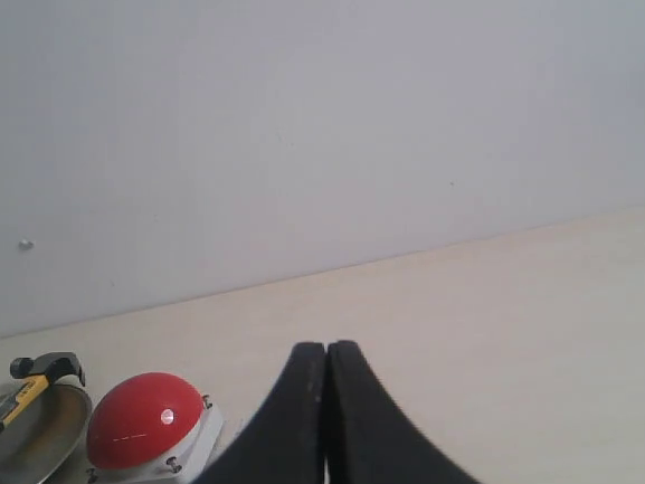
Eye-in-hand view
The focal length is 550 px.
the point at (x=334, y=93) depth (mm):
615
farther one between the button at (x=144, y=419) and the point at (x=322, y=383):
button at (x=144, y=419)
which farther the point at (x=466, y=306) vs the point at (x=272, y=245):
point at (x=272, y=245)
depth reading for the point at (x=127, y=359) (mm):
616
the point at (x=36, y=112) camera depth (mm):
619
the button at (x=144, y=419)–the point at (x=272, y=245) distance (mm):
322
the point at (x=287, y=416) distance from viewpoint (mm):
86
dist the point at (x=127, y=359) to the point at (x=36, y=112) (mm):
295
